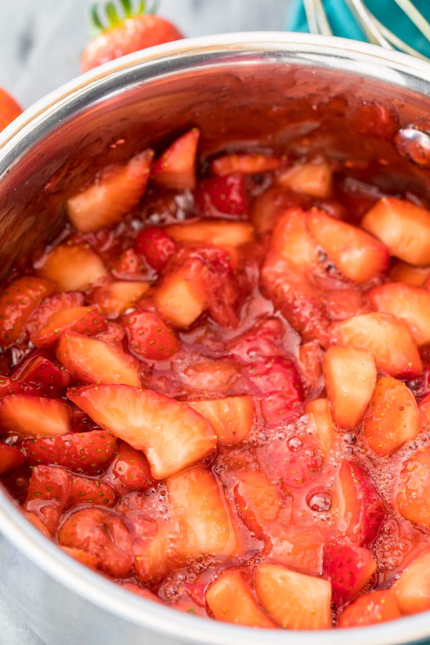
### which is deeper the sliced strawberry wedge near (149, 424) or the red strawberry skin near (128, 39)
The red strawberry skin

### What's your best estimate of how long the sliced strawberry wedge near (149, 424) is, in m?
Approx. 0.040 m

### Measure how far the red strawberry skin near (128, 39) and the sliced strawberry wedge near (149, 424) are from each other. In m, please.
Approx. 0.147 m

